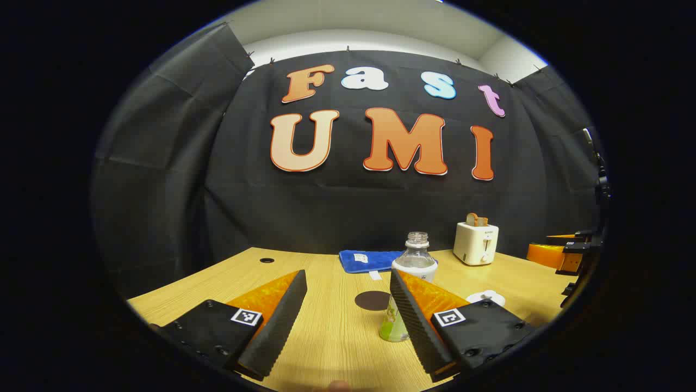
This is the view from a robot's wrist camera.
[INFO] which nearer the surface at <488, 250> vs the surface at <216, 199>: surface at <488, 250>
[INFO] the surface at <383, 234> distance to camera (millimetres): 726
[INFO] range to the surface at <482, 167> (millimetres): 708
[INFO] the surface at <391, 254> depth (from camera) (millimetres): 673
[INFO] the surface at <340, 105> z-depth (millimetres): 719
